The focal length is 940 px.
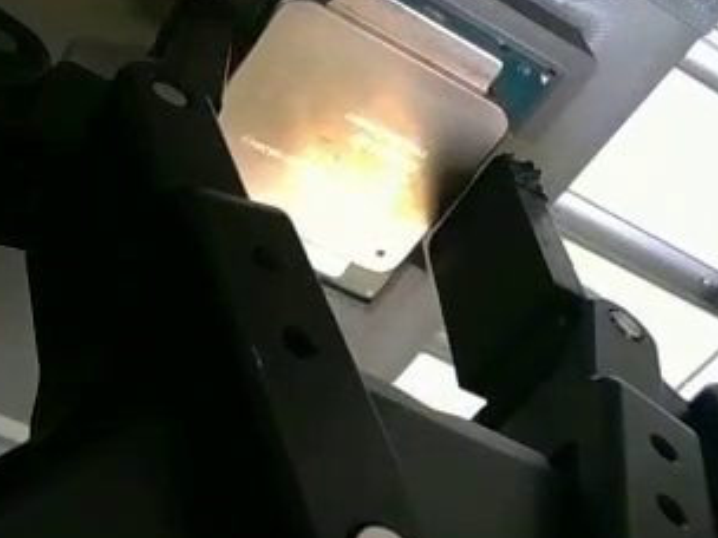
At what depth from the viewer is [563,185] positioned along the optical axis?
0.171 m

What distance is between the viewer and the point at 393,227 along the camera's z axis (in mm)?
157

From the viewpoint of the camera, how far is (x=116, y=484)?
0.232 ft

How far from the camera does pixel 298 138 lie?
0.475ft

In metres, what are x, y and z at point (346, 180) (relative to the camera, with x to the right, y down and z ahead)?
(-0.002, -0.014, 0.150)

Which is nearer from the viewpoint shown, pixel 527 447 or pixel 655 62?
pixel 527 447

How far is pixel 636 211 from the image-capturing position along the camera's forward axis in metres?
0.185

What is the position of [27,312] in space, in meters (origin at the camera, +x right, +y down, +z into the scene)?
(-0.066, 0.009, 0.183)

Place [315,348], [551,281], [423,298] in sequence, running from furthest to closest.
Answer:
1. [423,298]
2. [551,281]
3. [315,348]

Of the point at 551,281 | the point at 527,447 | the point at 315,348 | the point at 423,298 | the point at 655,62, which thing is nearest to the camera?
the point at 315,348

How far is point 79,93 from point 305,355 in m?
0.050

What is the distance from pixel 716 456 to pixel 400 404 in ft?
0.140

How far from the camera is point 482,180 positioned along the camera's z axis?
0.497ft

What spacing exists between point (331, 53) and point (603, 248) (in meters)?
0.081

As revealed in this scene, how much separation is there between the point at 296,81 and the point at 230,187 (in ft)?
0.149

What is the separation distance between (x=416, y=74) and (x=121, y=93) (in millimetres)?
50

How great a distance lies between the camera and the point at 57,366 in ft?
0.312

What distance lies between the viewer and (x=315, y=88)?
139 mm

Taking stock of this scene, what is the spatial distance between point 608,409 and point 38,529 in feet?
0.194

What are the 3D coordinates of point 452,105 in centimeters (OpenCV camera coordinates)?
(1.4, -2.5, 14.2)

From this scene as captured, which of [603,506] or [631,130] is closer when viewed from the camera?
[603,506]

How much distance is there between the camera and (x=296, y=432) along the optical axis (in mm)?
71
